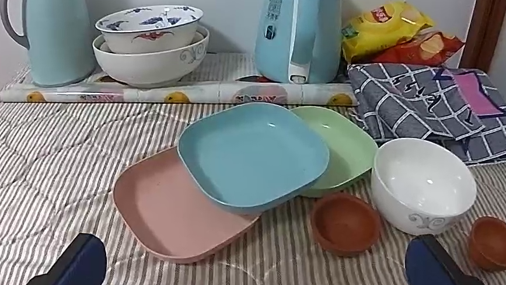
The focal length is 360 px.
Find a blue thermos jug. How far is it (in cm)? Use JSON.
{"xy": [299, 19], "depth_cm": 46.1}
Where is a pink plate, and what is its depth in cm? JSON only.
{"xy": [173, 219], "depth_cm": 35.9}
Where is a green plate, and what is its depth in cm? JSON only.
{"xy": [351, 148], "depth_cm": 45.3}
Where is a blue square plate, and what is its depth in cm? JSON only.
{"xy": [251, 156], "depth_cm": 39.0}
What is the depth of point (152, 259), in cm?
32.2
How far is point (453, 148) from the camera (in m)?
0.46
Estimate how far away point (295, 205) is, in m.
0.39
